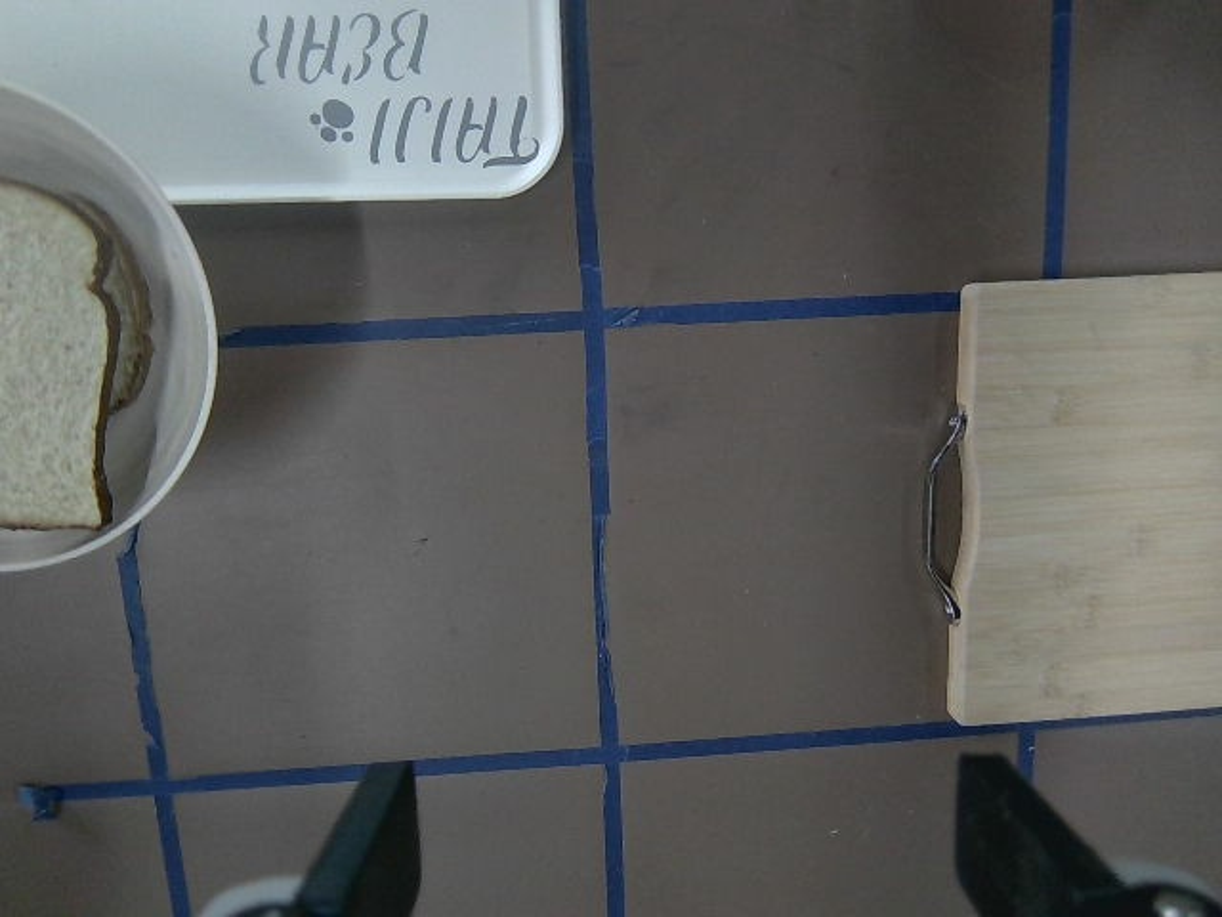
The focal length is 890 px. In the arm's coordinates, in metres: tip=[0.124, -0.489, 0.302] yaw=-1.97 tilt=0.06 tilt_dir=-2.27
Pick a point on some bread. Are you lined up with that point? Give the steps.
Bread: at (58, 310)
Where the gripper would land: (604, 494)
Gap right in the image ≈ -0.212 m
Gap up in the image ≈ 0.095 m
Image right, in the arm's axes = (cos(yaw), sin(yaw)) = (cos(-1.97), sin(-1.97)) = (-0.389, -0.921)
Image up, in the arm's axes = (-sin(yaw), cos(yaw)) = (0.921, -0.389)
Move = gap right × image right + gap up × image up = -0.212 × (-0.389, -0.921) + 0.095 × (0.921, -0.389) = (0.170, 0.158) m
Target = tip + move = (0.124, -0.489) + (0.170, 0.158) = (0.294, -0.331) m
Distance to move = √(0.170² + 0.158²) = 0.232 m
Lined up (within 0.02 m)? 0.232 ≥ 0.02, so no
